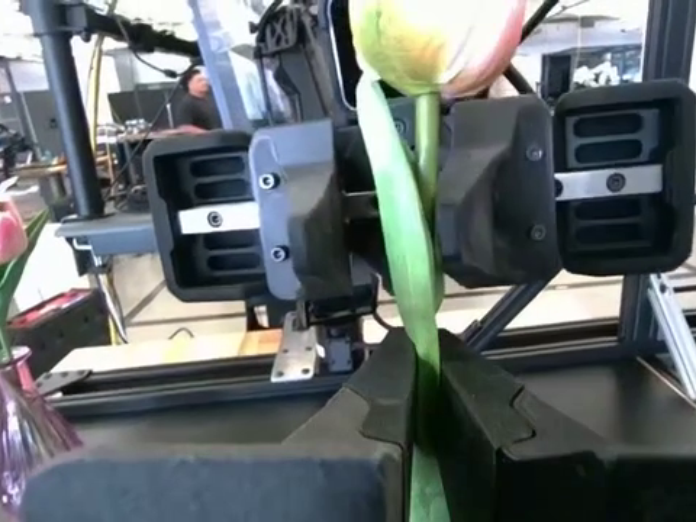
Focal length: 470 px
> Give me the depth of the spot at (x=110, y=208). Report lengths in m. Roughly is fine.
0.95 m.
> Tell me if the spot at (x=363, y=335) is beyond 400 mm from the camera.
Yes.
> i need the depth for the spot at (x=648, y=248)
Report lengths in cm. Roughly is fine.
15 cm.
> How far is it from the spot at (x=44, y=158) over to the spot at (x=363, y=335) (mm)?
4703 mm.
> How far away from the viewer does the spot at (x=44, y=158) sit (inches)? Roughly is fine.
169 in.
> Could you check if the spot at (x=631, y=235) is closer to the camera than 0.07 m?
No.
